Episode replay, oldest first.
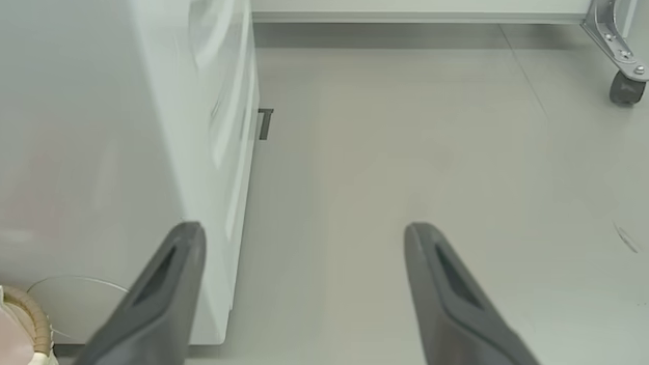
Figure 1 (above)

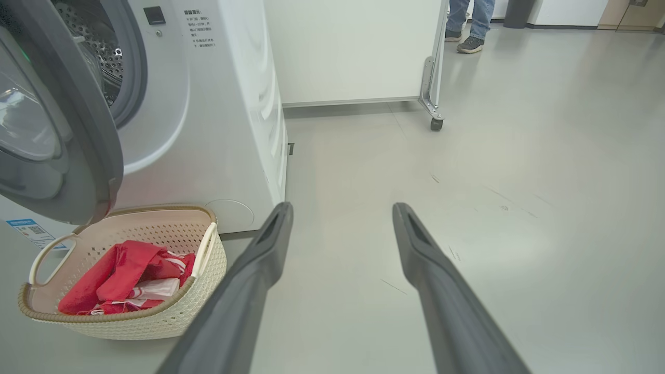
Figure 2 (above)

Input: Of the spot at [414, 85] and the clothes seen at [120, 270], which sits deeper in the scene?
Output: The spot at [414, 85].
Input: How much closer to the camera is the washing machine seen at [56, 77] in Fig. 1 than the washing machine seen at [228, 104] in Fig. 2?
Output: 126 mm.
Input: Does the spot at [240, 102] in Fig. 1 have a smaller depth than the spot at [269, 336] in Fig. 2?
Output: Nope.
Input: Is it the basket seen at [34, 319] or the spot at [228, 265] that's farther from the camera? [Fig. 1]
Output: The spot at [228, 265].
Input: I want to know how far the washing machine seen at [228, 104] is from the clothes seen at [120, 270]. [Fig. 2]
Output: 311 mm.
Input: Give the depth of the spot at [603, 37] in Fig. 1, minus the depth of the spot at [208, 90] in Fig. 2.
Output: 489 mm.
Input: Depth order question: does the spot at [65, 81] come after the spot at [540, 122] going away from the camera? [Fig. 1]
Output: Nope.
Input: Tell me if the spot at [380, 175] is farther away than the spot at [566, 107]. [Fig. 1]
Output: Nope.
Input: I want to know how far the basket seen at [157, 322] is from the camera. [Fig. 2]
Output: 390 mm.
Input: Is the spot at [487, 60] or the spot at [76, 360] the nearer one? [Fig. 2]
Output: The spot at [76, 360].
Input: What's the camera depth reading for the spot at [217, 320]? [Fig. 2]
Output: 62 mm.
